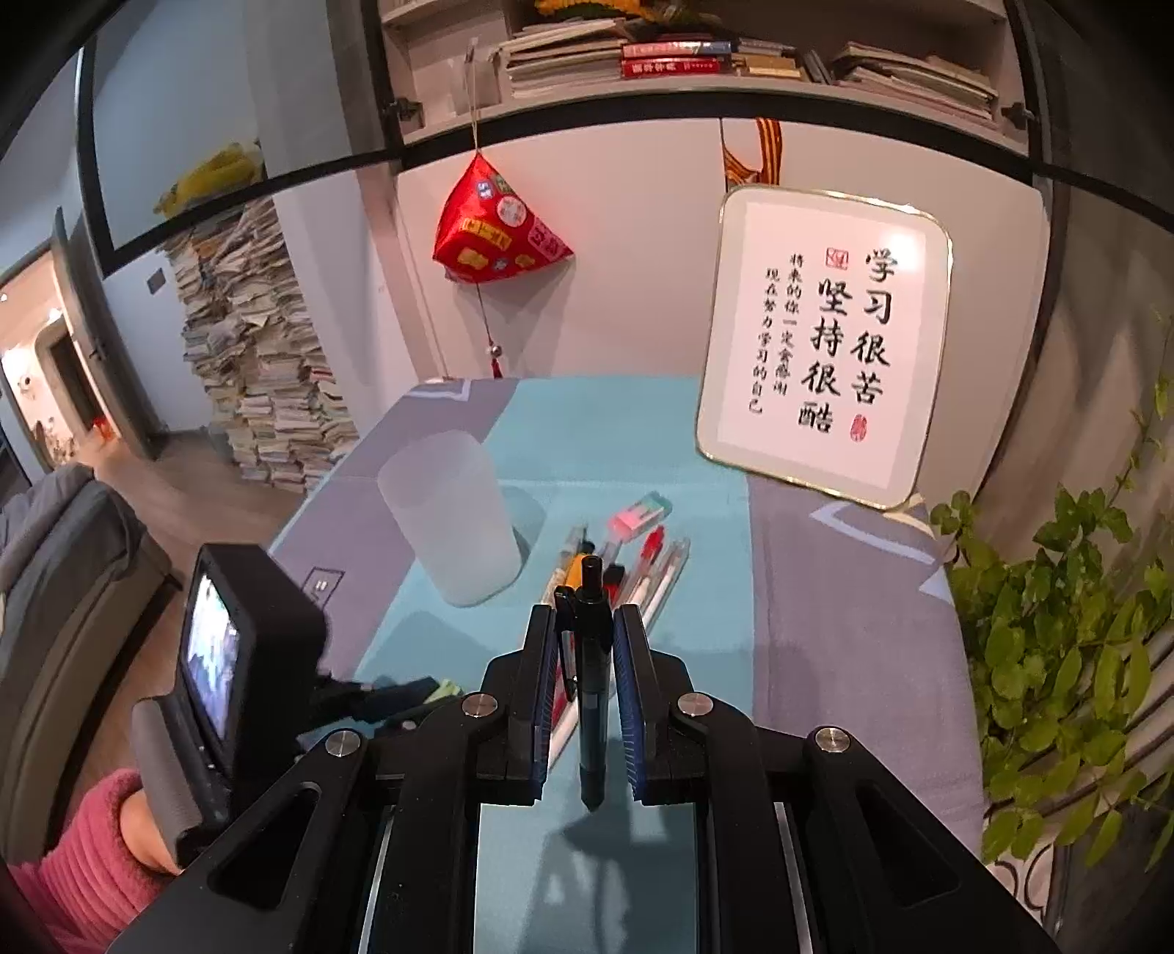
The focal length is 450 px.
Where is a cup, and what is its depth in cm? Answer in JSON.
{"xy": [475, 544], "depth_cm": 26.9}
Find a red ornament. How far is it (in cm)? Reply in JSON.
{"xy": [491, 236], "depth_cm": 49.9}
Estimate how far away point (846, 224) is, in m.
0.254
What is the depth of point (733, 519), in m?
0.322
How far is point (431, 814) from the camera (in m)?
0.049
